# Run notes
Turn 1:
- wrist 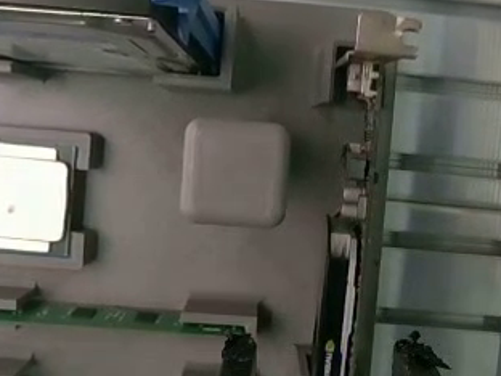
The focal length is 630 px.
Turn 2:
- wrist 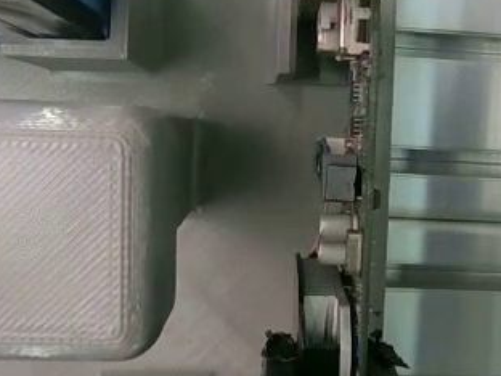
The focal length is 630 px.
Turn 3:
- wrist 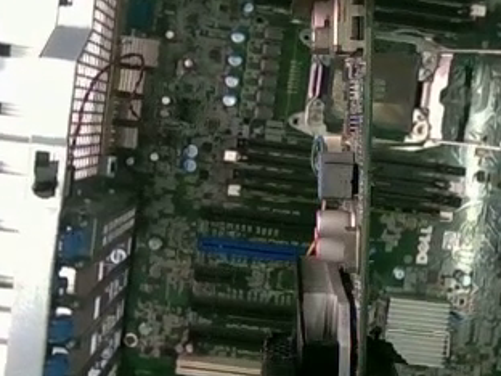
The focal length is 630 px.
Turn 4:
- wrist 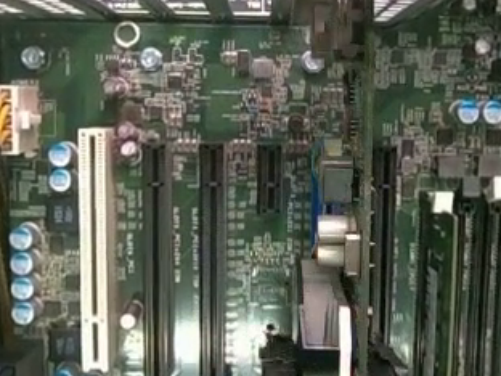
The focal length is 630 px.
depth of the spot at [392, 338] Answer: 23.8 centimeters.
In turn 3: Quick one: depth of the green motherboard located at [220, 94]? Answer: 41.7 centimeters.
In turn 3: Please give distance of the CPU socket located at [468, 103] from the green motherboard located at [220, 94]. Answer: 16.2 centimeters.
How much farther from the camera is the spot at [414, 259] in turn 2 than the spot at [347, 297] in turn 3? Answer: 7.8 centimeters.
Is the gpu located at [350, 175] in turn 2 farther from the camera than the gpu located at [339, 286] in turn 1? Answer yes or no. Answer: No.
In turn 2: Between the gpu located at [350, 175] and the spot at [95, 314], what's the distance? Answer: 8.2 centimeters.
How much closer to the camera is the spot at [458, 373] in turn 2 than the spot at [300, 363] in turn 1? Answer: 7.6 centimeters.
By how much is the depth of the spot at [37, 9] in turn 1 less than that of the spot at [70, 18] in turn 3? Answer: 12.0 centimeters.
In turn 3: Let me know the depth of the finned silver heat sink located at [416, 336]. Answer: 42.3 centimeters.
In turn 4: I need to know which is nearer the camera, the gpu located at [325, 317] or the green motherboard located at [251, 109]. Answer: The gpu.
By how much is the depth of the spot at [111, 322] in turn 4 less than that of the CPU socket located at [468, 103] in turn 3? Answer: 17.1 centimeters.
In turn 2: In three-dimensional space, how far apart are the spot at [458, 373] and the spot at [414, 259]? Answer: 4.4 centimeters.
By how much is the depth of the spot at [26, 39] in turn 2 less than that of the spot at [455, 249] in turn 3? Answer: 25.3 centimeters.
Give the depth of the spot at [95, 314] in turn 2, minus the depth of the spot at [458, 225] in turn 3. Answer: -35.0 centimeters.
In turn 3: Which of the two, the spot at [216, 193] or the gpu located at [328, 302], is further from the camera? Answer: The spot at [216, 193].
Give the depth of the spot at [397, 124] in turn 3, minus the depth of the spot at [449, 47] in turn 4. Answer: 18.8 centimeters.
